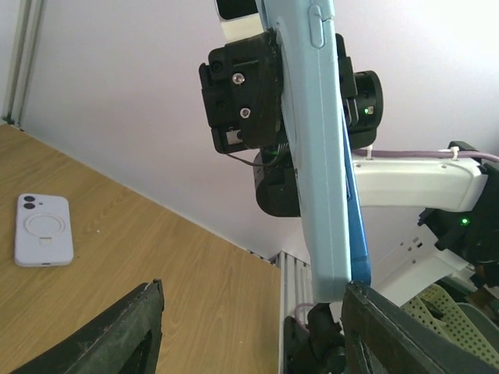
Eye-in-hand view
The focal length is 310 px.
**fingers to the light blue case at <302, 23> how far**
About 8.4 cm from the light blue case at <302, 23>.

